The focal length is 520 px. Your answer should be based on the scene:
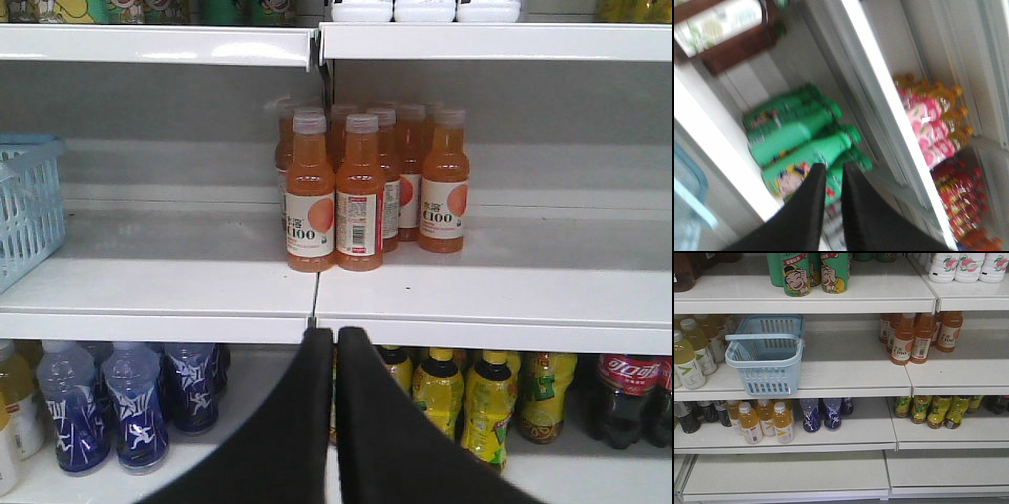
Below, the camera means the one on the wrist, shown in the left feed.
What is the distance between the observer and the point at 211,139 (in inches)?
33.68

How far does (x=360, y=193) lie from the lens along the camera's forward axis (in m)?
0.636

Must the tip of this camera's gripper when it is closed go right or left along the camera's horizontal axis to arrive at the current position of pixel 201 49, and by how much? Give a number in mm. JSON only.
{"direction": "left", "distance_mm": 116}

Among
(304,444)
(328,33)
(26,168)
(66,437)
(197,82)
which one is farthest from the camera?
(197,82)

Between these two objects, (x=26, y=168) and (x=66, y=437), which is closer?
(x=26, y=168)

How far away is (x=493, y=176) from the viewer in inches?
33.73

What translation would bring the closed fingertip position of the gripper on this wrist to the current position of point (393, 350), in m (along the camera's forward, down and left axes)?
(0.586, 0.123, -0.082)

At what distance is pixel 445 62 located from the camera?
798 mm

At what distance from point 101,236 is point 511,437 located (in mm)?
691

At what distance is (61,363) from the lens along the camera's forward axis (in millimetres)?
683

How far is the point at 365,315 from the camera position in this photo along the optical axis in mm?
574

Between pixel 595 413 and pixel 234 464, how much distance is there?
86.9 centimetres

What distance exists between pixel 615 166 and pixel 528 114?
0.551ft

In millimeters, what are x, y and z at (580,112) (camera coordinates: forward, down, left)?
(814, -196, -387)

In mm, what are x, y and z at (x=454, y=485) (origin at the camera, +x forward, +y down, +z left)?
(61, 29, -14)

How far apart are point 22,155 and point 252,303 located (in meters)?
0.318

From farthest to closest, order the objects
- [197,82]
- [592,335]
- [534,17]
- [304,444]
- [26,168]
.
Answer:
[197,82]
[534,17]
[26,168]
[592,335]
[304,444]

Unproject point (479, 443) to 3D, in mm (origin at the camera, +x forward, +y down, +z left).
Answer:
(702, 277, -197)

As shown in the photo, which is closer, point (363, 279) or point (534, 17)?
point (363, 279)

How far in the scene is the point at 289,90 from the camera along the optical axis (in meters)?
0.825

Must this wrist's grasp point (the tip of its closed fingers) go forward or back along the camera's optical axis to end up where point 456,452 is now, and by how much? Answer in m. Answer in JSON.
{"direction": "back", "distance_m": 0.050}

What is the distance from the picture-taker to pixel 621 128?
0.819 metres

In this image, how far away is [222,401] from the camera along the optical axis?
0.877 meters

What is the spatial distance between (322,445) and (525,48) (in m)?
0.456

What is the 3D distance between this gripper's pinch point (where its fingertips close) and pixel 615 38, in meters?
0.450

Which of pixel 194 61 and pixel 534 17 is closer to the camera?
pixel 194 61

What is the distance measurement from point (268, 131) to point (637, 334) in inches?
23.16
